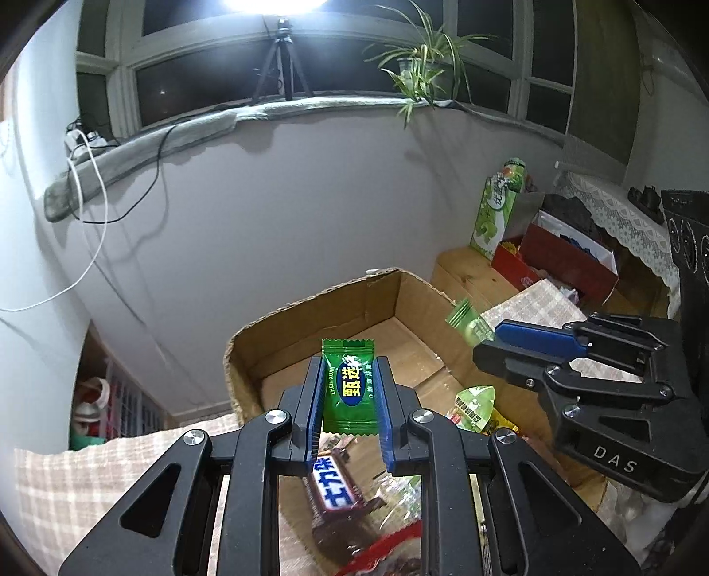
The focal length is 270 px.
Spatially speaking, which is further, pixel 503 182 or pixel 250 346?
pixel 503 182

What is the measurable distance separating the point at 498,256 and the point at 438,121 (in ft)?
1.364

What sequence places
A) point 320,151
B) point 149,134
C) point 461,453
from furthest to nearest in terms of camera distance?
point 320,151 > point 149,134 > point 461,453

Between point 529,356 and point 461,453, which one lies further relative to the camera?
point 529,356

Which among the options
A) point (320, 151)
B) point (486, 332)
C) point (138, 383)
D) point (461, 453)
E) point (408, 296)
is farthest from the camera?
point (138, 383)

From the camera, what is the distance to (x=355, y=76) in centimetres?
42.5

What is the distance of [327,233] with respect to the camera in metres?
0.578

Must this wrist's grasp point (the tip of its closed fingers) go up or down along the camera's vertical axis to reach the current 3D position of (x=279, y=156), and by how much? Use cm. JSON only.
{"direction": "up", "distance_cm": 28.2}

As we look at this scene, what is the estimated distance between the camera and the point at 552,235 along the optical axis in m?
0.544

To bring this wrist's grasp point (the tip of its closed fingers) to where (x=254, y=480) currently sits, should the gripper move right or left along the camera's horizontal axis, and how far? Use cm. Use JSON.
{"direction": "left", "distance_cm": 2.3}

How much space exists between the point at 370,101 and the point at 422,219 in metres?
0.334

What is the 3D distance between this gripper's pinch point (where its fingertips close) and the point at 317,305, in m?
0.089

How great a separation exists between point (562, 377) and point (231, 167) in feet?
1.667

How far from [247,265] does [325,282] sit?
19.7 centimetres

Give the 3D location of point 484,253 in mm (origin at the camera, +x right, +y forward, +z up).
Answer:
(418, 775, 130)

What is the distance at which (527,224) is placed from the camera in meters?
0.686

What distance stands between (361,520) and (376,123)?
1.897 ft

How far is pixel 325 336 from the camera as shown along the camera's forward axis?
0.234 meters

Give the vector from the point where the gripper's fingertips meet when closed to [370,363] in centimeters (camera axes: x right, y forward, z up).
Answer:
(0.9, -1.1, 0.4)

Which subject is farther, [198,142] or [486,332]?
[198,142]

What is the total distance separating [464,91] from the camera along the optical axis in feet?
1.445

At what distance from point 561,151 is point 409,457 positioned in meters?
1.186

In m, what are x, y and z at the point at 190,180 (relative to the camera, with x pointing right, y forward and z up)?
(-0.279, 0.387, 0.199)

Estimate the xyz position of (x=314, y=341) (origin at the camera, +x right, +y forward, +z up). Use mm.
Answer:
(-30, 232, -40)

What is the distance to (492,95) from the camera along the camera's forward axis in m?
1.240

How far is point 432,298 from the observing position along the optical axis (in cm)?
21.7

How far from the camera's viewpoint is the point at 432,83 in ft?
1.207
